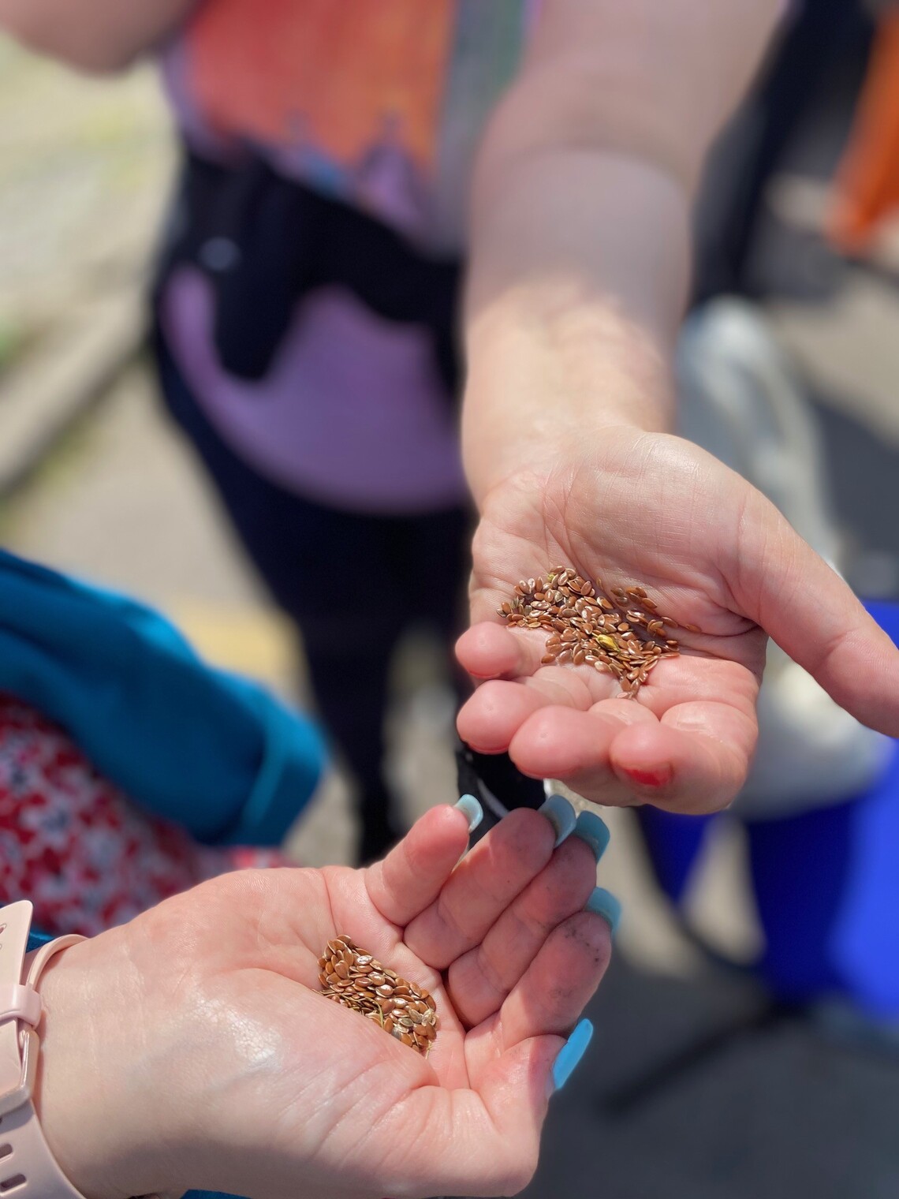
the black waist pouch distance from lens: 1.52 meters.
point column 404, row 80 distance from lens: 1.43 meters.
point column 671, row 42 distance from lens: 1.35 meters.
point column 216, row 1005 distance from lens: 1.04 meters.
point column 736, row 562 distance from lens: 1.12 meters.
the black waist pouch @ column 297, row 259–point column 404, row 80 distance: 0.19 meters.
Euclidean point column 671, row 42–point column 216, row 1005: 0.84 meters.
